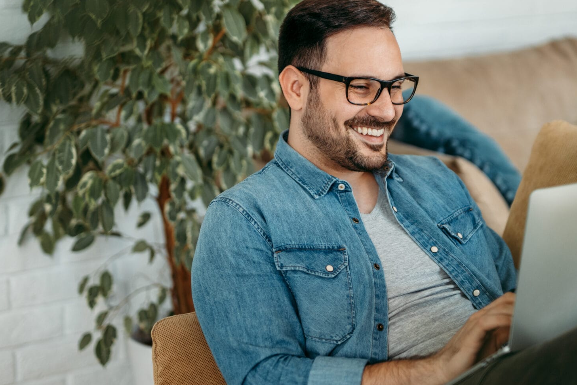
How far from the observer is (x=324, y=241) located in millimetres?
1048

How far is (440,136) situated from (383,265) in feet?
1.96

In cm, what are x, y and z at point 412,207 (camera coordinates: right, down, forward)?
(18, 2, 117)

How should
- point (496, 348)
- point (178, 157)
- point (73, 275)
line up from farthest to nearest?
point (73, 275)
point (178, 157)
point (496, 348)

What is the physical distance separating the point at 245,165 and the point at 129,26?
0.50 meters

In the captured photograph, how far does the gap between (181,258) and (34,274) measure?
0.44 metres

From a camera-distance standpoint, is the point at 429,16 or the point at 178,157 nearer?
the point at 178,157

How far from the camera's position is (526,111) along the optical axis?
1997 mm

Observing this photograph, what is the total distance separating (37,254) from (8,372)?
28 centimetres

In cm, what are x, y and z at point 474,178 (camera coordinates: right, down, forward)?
(35, -3, 151)

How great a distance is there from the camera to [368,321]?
1.04 m

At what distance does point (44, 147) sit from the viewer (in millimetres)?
1645

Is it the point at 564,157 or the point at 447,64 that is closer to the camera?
the point at 564,157

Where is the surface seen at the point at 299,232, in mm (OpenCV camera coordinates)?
(15, 52, 1041)

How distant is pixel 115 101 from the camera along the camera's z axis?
1530mm

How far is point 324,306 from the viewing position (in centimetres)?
101

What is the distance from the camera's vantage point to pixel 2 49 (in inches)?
59.8

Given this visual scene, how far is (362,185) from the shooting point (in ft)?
3.89

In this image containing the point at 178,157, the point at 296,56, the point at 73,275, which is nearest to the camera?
the point at 296,56

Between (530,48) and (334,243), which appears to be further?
(530,48)

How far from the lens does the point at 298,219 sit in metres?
1.05

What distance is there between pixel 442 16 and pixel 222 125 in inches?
35.4

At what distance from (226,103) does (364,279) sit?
605mm
